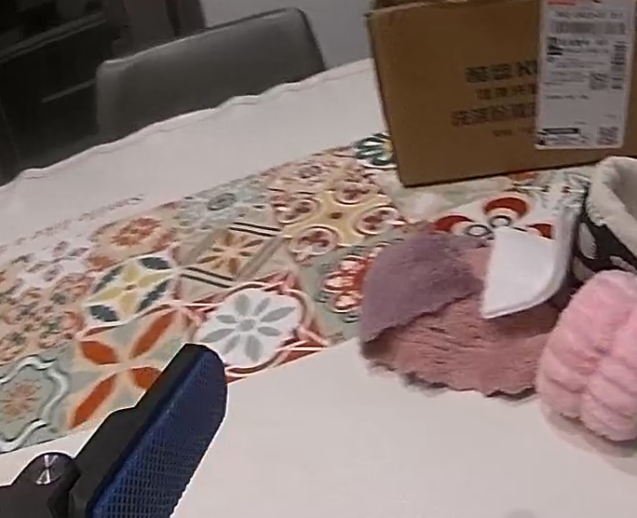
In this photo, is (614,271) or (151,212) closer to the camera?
(614,271)

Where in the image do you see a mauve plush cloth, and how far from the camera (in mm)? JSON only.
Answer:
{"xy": [436, 317], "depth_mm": 292}

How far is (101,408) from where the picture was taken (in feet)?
1.125

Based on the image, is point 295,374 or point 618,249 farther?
point 295,374

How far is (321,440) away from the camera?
284 millimetres

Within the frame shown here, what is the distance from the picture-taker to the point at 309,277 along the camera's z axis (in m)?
0.405

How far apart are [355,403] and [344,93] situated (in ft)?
1.724

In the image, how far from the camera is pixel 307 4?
1.548 meters

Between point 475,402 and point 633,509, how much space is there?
0.322 feet

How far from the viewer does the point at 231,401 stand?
32.2cm

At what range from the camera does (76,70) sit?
321.0 cm

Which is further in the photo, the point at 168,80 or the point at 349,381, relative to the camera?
the point at 168,80

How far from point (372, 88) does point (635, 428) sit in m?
0.596

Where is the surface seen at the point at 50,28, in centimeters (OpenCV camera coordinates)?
(-182.7, -138.7, 324.1)

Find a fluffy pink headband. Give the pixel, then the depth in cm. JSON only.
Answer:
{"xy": [617, 354], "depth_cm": 20.1}

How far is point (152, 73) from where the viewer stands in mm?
843

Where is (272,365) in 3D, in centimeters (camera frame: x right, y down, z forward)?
(-2.9, 6.3, 34.0)

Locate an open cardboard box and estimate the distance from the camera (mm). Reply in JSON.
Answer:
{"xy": [523, 72], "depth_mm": 394}

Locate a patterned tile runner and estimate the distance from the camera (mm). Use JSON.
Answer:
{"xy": [90, 289], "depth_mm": 468}

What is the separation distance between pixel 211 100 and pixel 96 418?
2.023 feet

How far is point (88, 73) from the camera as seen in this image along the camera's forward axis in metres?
3.239
